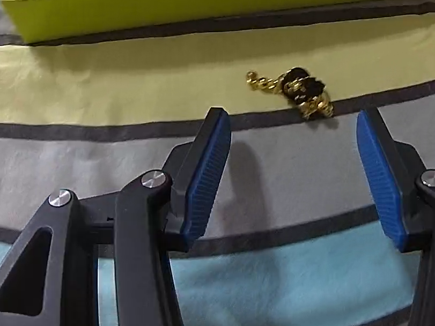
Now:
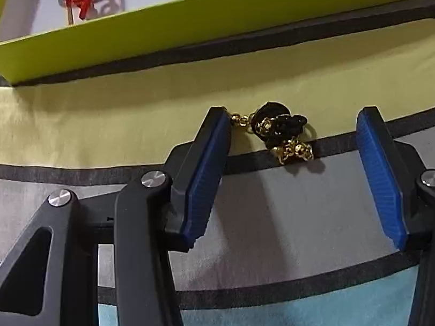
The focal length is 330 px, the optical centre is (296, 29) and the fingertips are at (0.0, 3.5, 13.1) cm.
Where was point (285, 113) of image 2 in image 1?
[309, 76]
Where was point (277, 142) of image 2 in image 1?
[304, 98]
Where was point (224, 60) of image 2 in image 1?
[251, 32]
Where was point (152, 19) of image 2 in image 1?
out of view
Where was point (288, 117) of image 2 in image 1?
[312, 80]
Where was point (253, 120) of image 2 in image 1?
[283, 81]
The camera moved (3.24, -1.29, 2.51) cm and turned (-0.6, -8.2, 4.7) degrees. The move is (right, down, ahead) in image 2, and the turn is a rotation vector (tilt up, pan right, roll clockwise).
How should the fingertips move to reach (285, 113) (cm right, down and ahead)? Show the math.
Match in image 1: (309, 76)
Lens distortion: small
With the camera's turn undone = (309, 76) rotated by (0.6, 8.2, -4.7) degrees = (361, 70)
Parallax in x = 361 - 285 = 76 px
Pixels from centre = 361 - 296 = 65 px
Depth = (focal length * move right - pixels from centre * move ahead) / parallax = (330 * 3.24 - 65 * 2.51) / 76 = (1069.2 - 163.15) / 76 = 906.05 / 76 = 11.9 cm
Right of the camera = (x - centre x) * depth / focal length = (285 - 296) * 11.9 / 330 = -0.4 cm
Down from the camera = (y - centre y) * depth / focal length = (113 - 29) * 11.9 / 330 = 3.0 cm
From the fingertips = (right, down, depth) - fingertips = (-0.4, 3.0, 11.9) - (0.0, 3.5, 13.1) = (-0.4, -0.5, -1.2) cm
Between the fingers? yes
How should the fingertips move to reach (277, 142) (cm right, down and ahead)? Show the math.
Match in image 1: (304, 98)
Lens distortion: small
With the camera's turn undone = (304, 98) rotated by (0.6, 8.2, -4.7) degrees = (357, 93)
Parallax in x = 357 - 277 = 80 px
Pixels from centre = 357 - 296 = 61 px
Depth = (focal length * move right - pixels from centre * move ahead) / parallax = (330 * 3.24 - 61 * 2.51) / 80 = (1069.2 - 153.11) / 80 = 916.09 / 80 = 11.5 cm
Right of the camera: about -0.7 cm
Down from the camera: about 4.1 cm
From the fingertips = (right, down, depth) - fingertips = (-0.7, 4.1, 11.5) - (0.0, 3.5, 13.1) = (-0.7, 0.6, -1.6) cm
Between the fingers? yes
